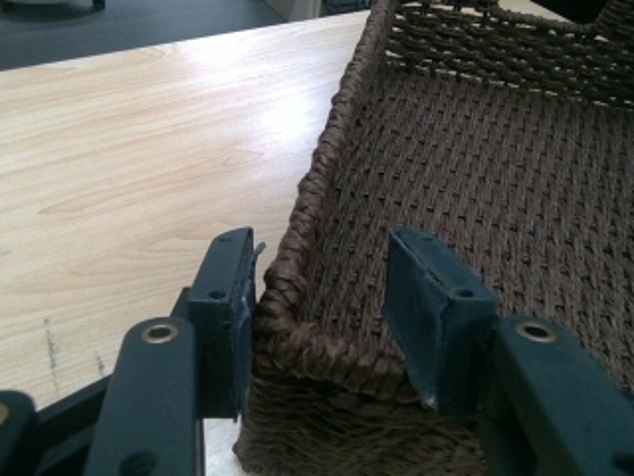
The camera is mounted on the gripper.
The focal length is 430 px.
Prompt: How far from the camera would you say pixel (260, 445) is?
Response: 6.2 in

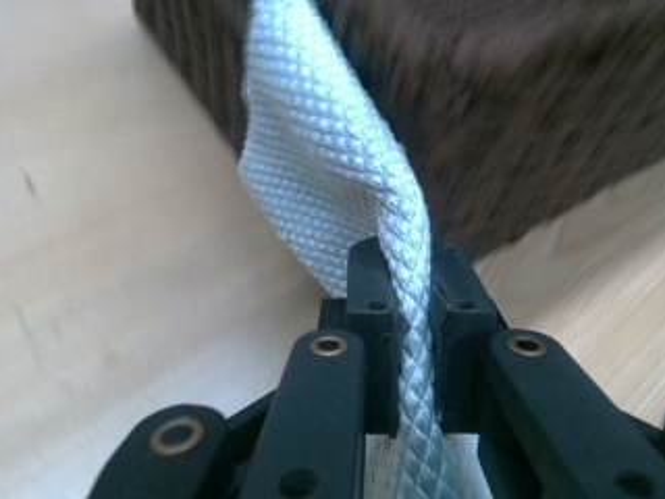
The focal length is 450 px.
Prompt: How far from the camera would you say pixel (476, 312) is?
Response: 3.0 in

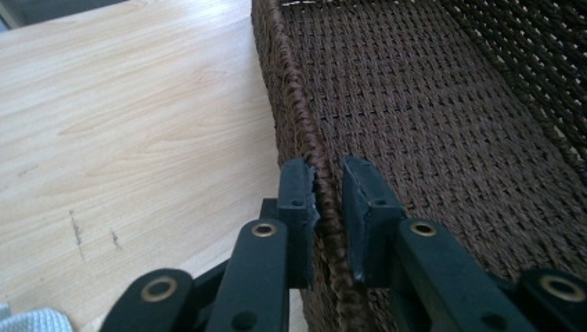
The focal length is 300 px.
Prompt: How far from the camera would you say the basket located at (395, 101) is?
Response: 10.9 in

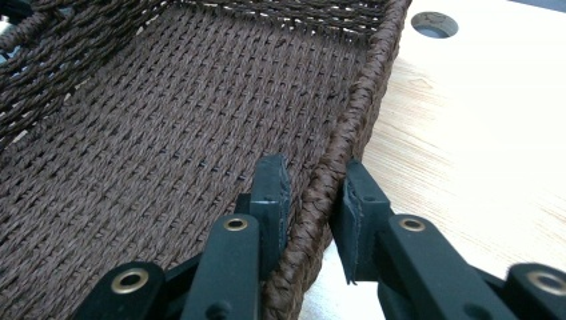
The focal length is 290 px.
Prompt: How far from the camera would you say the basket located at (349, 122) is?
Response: 3.9 in

